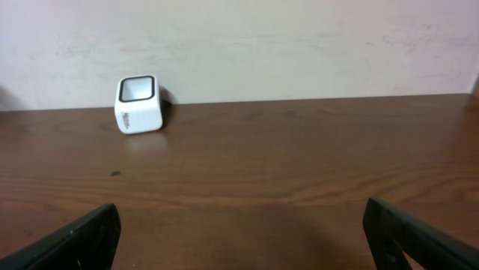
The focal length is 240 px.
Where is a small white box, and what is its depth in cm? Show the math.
Position in the image: (137, 103)
Endpoints: (114, 107), (160, 101)
Span in pixels = √((160 − 114)² + (107 − 101)²) = 46 px
True span ≈ 8.6 cm
Distance from the camera = focal length × true span ÷ span in pixels = 240 × 8.6 ÷ 46 = 44.9 cm
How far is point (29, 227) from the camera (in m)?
0.31
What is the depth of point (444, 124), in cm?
46.5
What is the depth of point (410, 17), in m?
0.49
